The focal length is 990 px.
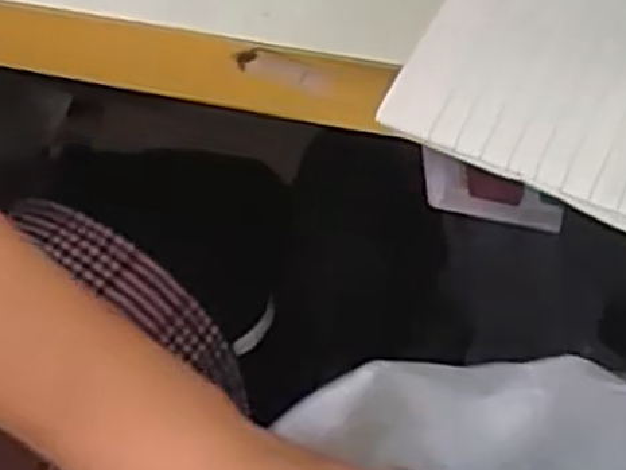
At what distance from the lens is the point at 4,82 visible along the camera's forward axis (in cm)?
50.8

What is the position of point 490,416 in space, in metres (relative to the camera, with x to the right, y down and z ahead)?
(0.060, 0.061, 0.329)

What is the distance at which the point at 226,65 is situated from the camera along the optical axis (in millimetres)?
322

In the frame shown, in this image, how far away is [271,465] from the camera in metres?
0.289

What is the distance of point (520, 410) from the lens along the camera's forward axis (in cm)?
32.5

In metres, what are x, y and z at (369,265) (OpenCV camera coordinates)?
(0.033, 0.017, 0.551)

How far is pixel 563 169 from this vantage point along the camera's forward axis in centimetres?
26.8

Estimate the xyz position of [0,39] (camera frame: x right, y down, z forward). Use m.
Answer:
(-0.107, -0.068, 0.354)

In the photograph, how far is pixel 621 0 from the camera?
0.299m

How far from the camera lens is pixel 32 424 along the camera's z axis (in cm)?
28.1

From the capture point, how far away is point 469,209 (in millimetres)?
367

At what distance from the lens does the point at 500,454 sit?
12.96 inches

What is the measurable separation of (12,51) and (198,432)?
0.158 m

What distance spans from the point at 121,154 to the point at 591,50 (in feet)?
1.006

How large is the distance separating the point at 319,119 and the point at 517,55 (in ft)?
0.226

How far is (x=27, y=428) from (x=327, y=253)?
0.945 ft
